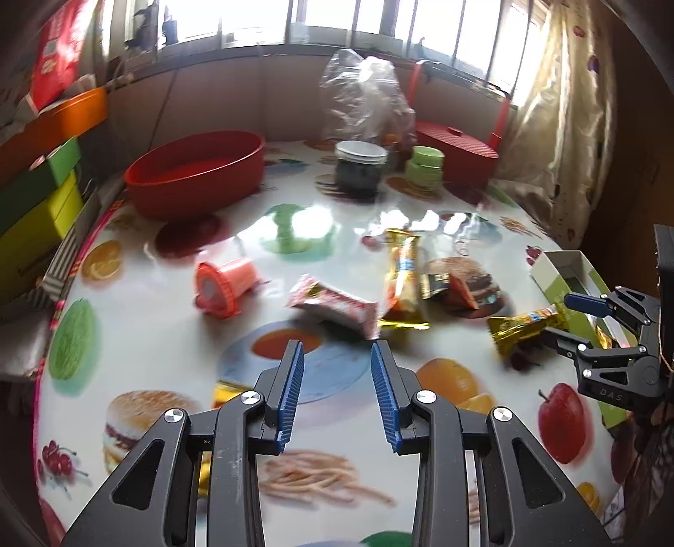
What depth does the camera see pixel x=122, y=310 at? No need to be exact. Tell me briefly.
18 cm from the camera.

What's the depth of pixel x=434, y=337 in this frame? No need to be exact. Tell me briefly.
Roughly 20 cm from the viewpoint.

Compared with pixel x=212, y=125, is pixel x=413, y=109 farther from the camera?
yes

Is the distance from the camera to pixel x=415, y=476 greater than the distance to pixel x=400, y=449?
yes

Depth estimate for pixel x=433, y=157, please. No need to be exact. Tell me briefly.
The camera is 35 cm from pixel x=433, y=157.

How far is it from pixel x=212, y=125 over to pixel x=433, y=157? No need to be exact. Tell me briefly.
About 44 cm, straight-line.

